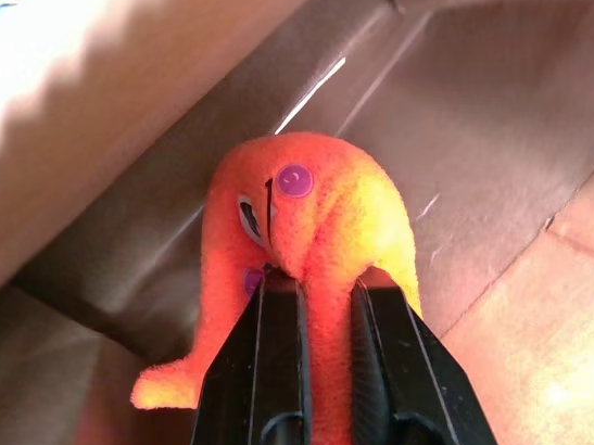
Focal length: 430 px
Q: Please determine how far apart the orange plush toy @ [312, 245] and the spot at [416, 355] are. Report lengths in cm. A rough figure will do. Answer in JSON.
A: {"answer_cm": 3}
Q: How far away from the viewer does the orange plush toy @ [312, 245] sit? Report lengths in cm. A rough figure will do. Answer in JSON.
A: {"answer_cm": 9}
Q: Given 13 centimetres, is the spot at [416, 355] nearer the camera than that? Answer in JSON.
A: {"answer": true}
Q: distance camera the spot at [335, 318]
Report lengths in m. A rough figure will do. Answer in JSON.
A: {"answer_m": 0.08}
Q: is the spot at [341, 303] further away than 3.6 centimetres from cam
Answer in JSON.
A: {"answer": true}
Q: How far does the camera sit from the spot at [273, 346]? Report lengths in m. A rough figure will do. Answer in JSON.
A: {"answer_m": 0.07}
